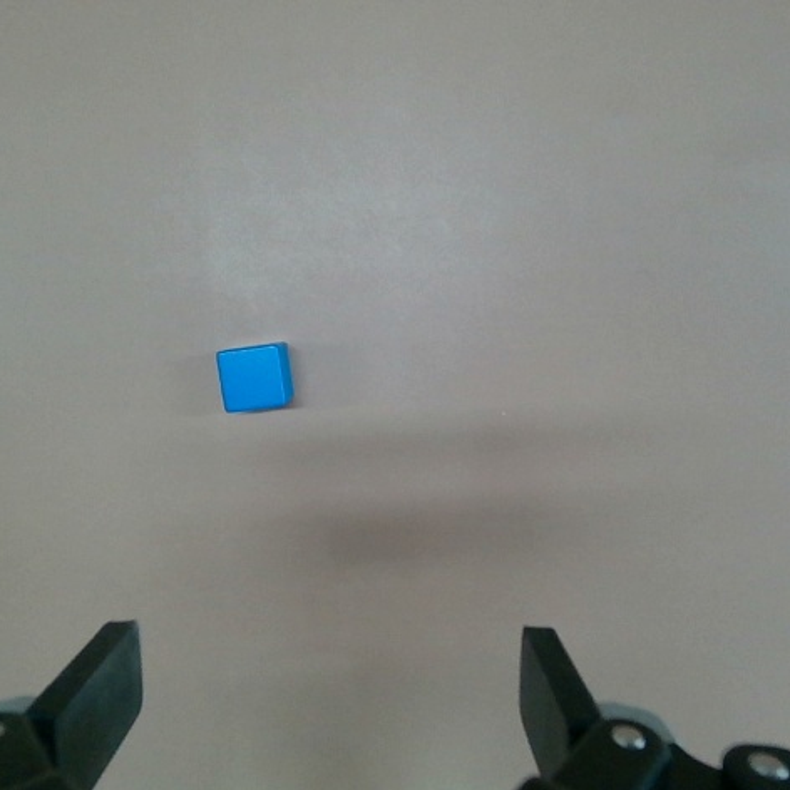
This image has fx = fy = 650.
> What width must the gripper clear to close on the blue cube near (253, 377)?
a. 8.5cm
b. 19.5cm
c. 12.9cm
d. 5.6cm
d
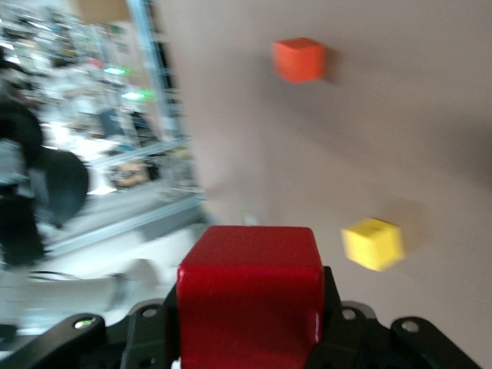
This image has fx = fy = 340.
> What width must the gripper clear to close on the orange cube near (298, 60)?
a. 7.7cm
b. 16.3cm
a
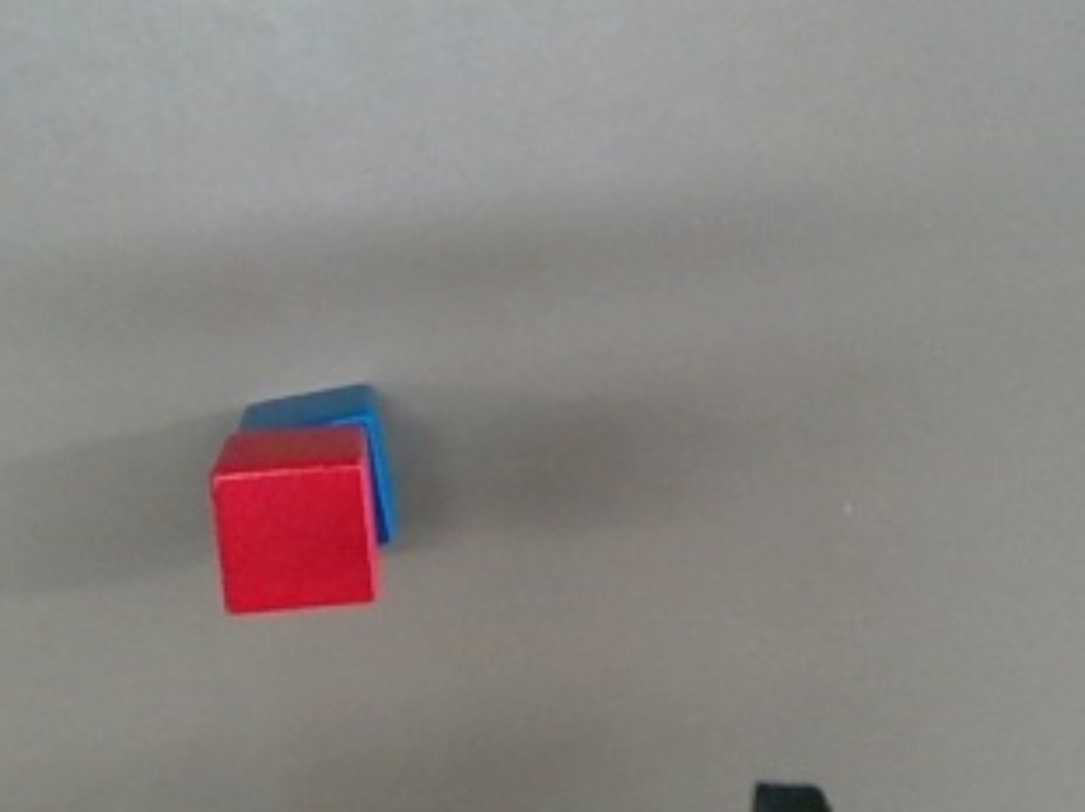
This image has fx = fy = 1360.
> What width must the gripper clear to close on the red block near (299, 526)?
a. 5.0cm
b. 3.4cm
a
